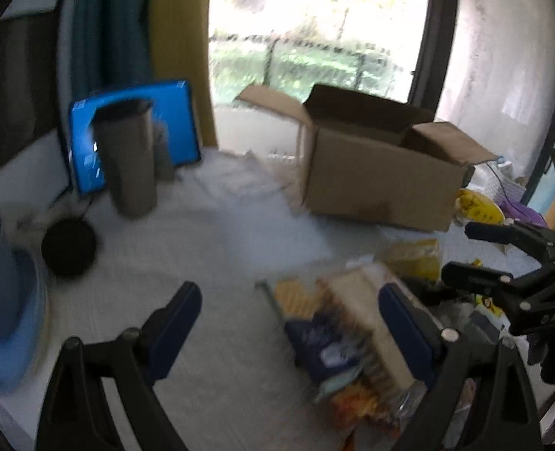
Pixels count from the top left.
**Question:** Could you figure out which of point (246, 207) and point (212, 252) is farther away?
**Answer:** point (246, 207)

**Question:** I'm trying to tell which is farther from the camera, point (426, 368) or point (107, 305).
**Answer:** point (107, 305)

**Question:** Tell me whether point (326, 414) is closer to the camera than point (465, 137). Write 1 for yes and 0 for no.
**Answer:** 1

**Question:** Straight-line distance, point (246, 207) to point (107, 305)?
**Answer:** 23.7 cm

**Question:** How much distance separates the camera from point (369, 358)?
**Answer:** 13.8 cm

